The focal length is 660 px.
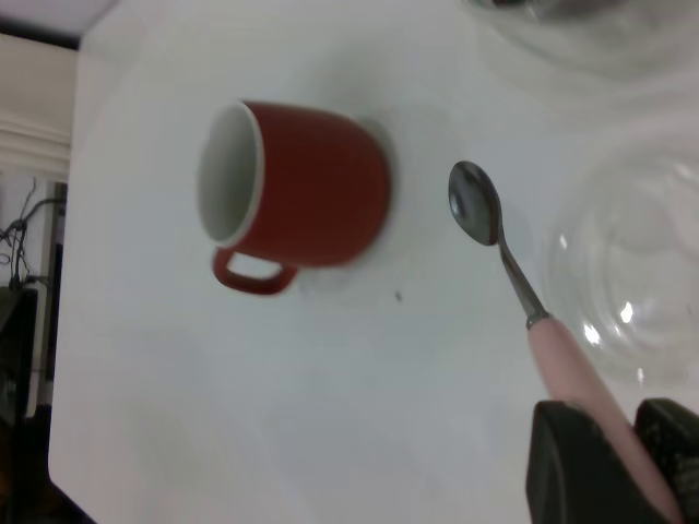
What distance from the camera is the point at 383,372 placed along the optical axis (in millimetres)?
382

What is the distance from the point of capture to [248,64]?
525mm

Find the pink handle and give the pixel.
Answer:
[579,382]

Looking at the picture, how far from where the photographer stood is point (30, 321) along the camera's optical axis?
126.1 centimetres

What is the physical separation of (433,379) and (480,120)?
5.35 inches

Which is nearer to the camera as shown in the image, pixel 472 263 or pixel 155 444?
pixel 472 263

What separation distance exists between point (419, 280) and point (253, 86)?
0.241 metres

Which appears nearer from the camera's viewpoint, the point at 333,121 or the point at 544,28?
the point at 544,28

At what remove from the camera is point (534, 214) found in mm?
306

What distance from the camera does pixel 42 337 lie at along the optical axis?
125.7 centimetres

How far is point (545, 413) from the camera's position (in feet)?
0.388

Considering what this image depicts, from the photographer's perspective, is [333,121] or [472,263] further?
[333,121]

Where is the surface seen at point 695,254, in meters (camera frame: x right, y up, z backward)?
(0.131, 0.005, -0.250)

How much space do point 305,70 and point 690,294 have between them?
0.300 metres

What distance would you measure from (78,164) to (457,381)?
699 mm

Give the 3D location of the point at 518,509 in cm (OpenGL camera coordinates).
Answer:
(8.0, -11.0, -30.6)

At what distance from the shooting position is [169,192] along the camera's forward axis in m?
0.636

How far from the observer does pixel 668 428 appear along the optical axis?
0.113m
